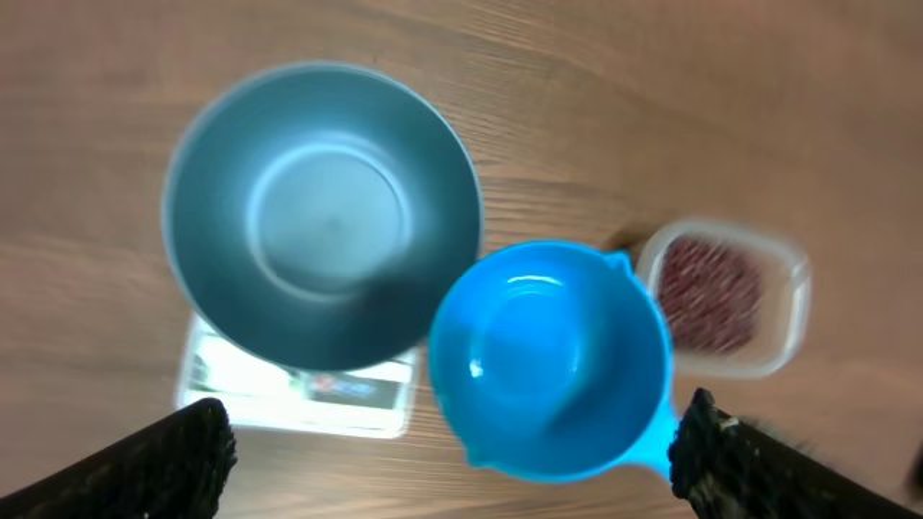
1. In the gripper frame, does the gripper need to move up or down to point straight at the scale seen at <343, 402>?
down
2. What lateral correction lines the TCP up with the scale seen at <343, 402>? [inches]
left by 3.4 in
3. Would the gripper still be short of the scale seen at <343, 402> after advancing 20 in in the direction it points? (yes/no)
no
